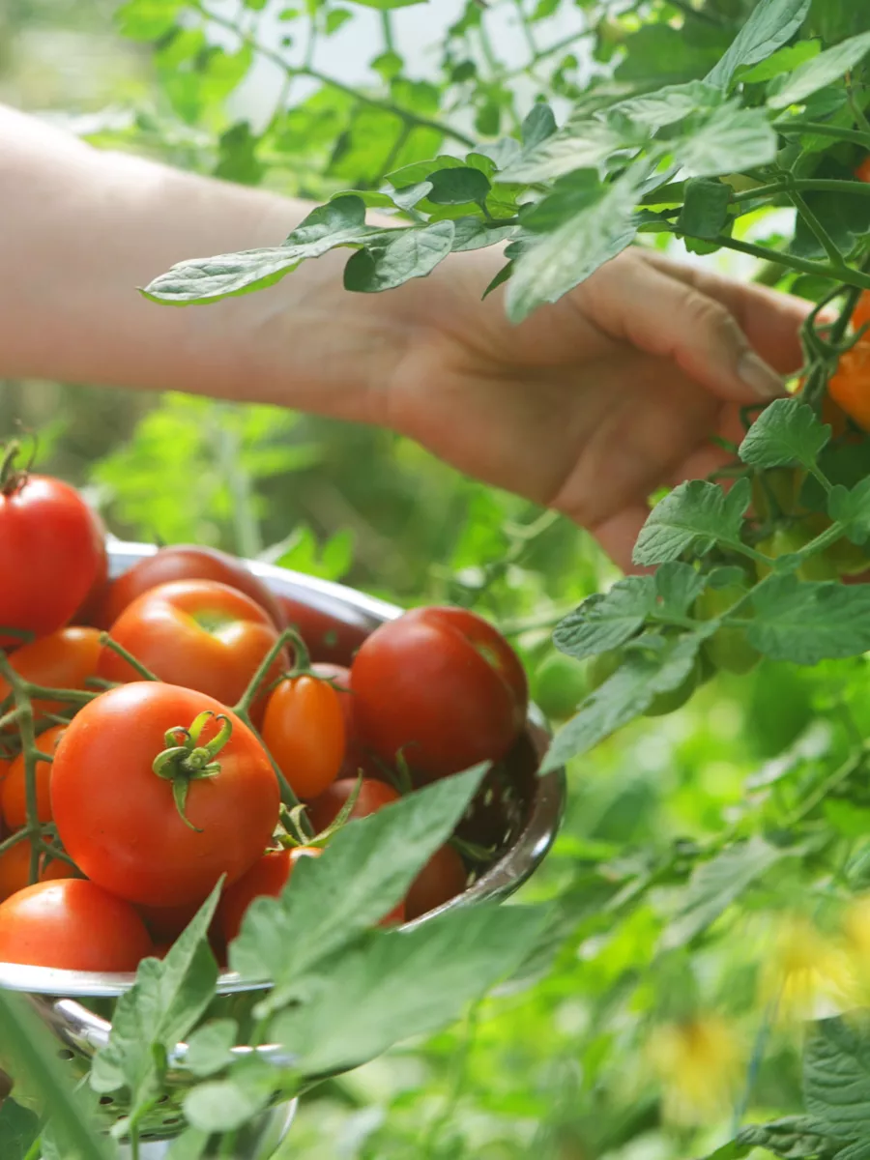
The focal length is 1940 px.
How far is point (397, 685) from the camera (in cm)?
77.2
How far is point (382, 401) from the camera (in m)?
0.938
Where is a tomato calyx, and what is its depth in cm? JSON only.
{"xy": [190, 758], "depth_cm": 62.3}
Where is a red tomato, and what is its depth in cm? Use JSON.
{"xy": [144, 804], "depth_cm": 63.2}
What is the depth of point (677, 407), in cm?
90.1
